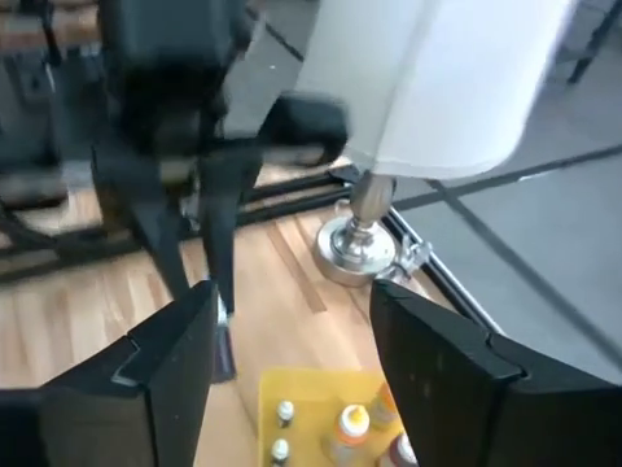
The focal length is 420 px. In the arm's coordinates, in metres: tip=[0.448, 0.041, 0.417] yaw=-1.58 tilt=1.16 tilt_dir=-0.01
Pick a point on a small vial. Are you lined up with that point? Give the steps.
Small vial: pixel (284, 407)
Spot straight below the gripper: below the image
Offset right in the image ≈ 0.019 m
Offset up in the image ≈ 0.139 m
Image right, in the arm's axes = (cos(yaw), sin(yaw)) = (cos(-1.58), sin(-1.58)) = (-0.009, -1.000)
Image up, in the arm's axes = (-sin(yaw), cos(yaw)) = (1.000, -0.009)
Move = offset right * image right + offset up * image up = 0.019 * (-0.009, -1.000) + 0.139 * (1.000, -0.009) = (0.139, -0.020) m
Target = tip + move = (0.448, 0.041) + (0.139, -0.020) = (0.587, 0.021) m
Length of the move = sqrt(0.139^2 + (-0.020)^2) = 0.140 m
Lined up (within 0.02 m)? 0.140 >= 0.02, so no
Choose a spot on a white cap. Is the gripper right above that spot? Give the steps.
White cap: pixel (353, 415)
Spot straight below the gripper: below the image
Offset right in the image ≈ 0.083 m
Offset up in the image ≈ 0.106 m
Image right, in the arm's axes = (cos(yaw), sin(yaw)) = (cos(-1.58), sin(-1.58)) = (-0.009, -1.000)
Image up, in the arm's axes = (-sin(yaw), cos(yaw)) = (1.000, -0.009)
Move = offset right * image right + offset up * image up = 0.083 * (-0.009, -1.000) + 0.106 * (1.000, -0.009) = (0.105, -0.084) m
Target = tip + move = (0.448, 0.041) + (0.105, -0.084) = (0.553, -0.043) m
Length of the move = sqrt(0.105^2 + (-0.084)^2) = 0.134 m
Lined up (within 0.02 m)? 0.134 >= 0.02, so no
